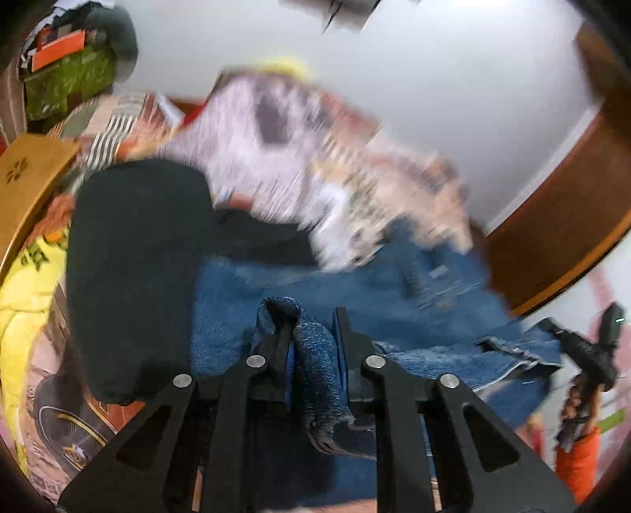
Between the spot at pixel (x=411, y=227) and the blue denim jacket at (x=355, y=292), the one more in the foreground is the blue denim jacket at (x=355, y=292).
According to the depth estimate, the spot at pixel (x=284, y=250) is 277 millimetres from the camera.
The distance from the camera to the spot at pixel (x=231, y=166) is 314 millimetres.
